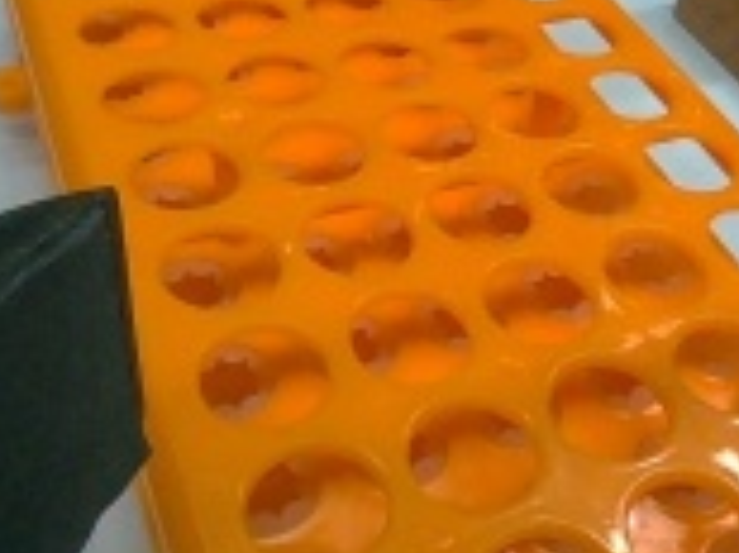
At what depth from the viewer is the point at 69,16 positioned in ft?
0.690

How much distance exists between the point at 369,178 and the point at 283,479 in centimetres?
5.9

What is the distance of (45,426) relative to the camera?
79 mm

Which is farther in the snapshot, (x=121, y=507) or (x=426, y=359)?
(x=121, y=507)

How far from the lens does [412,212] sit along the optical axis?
178mm

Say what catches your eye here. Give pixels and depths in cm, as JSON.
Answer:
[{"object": "orange rack", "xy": [417, 264], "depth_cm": 17.0}]

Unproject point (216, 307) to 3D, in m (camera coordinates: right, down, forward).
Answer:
(-0.022, 0.004, 0.163)

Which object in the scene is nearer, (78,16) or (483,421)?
(483,421)

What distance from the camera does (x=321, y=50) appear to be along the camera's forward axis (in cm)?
21.0

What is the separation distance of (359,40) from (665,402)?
10.1 centimetres

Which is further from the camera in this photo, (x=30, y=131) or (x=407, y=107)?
(x=30, y=131)

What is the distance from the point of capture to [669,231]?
0.178 meters

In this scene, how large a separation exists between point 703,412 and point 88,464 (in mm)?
98

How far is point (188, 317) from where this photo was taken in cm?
16.0

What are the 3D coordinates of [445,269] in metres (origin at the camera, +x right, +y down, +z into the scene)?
(0.013, -0.001, 0.169)

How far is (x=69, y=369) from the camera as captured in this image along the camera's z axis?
8.1 centimetres

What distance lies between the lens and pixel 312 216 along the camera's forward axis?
17.7 cm

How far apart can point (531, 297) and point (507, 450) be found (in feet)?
0.106
